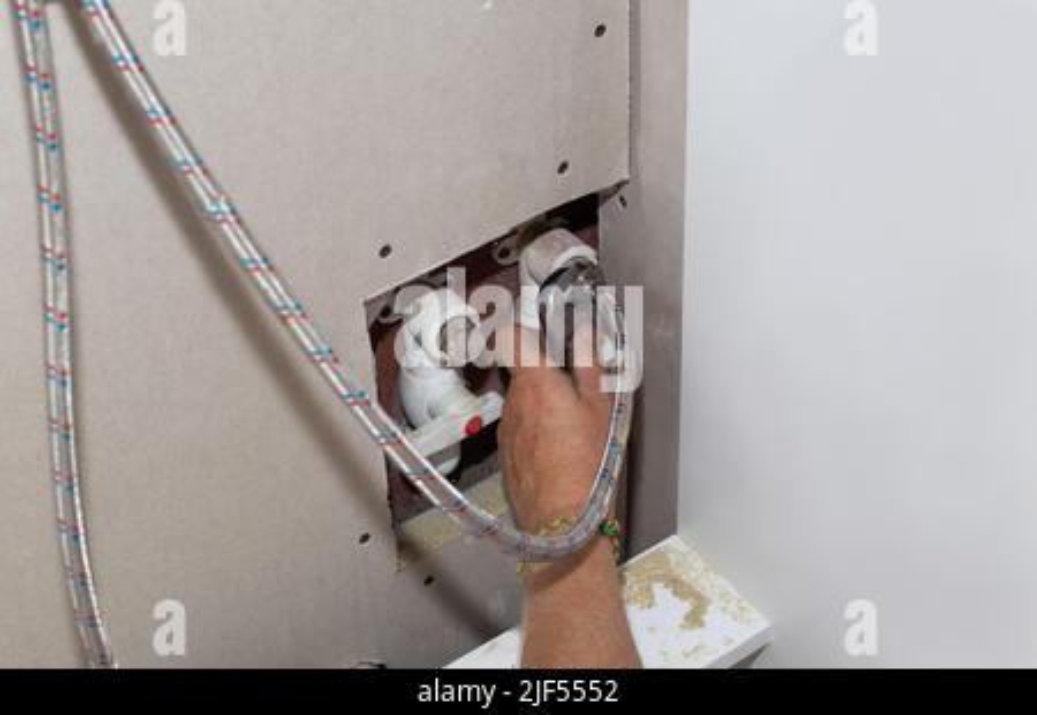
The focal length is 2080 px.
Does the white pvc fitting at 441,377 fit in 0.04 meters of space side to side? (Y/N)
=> N
